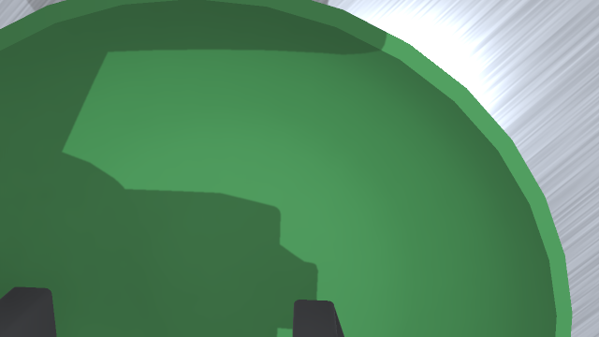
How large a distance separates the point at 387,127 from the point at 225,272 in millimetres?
61

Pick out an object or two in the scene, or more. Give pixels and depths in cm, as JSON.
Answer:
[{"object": "bowl", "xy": [261, 178], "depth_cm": 12.2}]

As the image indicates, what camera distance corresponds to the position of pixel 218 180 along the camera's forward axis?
0.403ft

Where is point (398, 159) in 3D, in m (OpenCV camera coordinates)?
(0.023, -0.002, 0.109)

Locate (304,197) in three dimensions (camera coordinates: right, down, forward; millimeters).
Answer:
(1, 8, 123)

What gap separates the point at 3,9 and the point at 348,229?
0.104 metres

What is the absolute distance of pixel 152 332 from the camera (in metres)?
0.134

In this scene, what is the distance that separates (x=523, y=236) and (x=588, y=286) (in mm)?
60

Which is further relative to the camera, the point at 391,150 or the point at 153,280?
the point at 153,280

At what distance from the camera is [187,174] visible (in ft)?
0.401

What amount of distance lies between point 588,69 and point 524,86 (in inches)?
0.64

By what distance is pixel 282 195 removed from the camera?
0.123 meters

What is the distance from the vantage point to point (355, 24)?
7.8cm

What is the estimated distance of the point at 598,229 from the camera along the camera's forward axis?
0.423ft

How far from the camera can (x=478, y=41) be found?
4.62 inches

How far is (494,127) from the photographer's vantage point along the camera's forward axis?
3.22 inches
